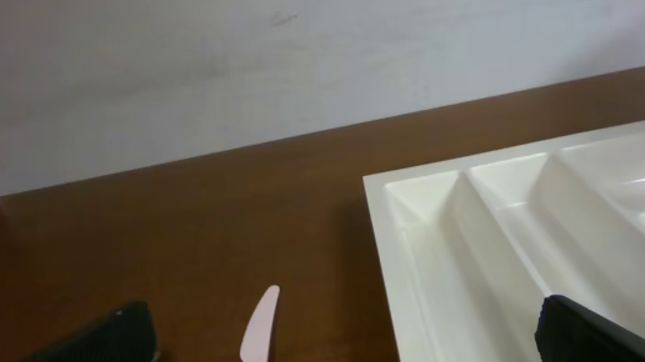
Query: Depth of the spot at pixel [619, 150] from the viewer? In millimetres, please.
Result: Maybe 354 millimetres.
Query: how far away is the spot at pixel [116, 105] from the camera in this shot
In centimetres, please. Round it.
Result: The spot at pixel [116, 105] sits about 61 centimetres away.
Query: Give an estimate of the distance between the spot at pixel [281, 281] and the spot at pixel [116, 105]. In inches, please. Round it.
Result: Best guess: 16 inches.
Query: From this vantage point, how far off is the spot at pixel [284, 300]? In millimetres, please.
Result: It's about 344 millimetres away.
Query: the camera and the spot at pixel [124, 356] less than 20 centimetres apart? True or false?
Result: True.
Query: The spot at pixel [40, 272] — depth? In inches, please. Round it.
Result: It's 18 inches away.
